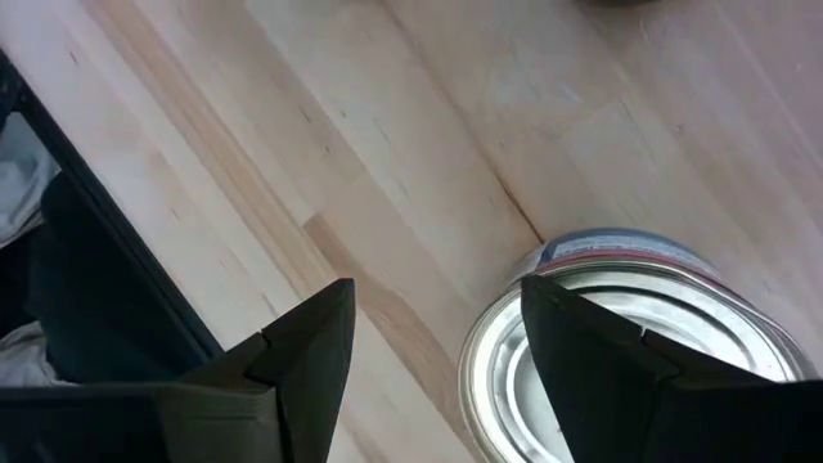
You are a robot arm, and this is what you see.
Query: In the gripper's camera frame: up or down to point at the can at column 635, row 272?
Result: up
Query: how far is the can at column 635, row 272 off the gripper centerline, left or right? (Unit: meters)
Result: right 0.044
